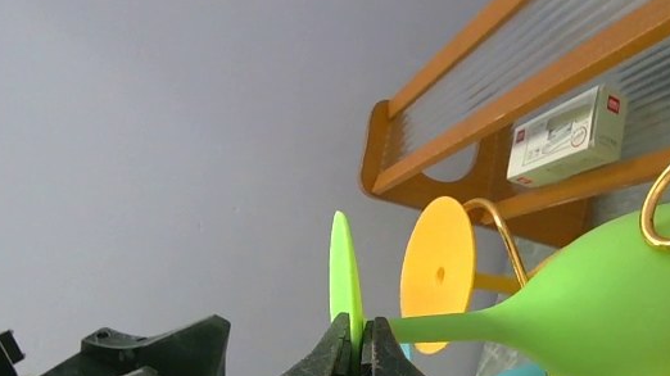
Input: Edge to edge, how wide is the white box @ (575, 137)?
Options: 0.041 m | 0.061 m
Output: 0.061 m
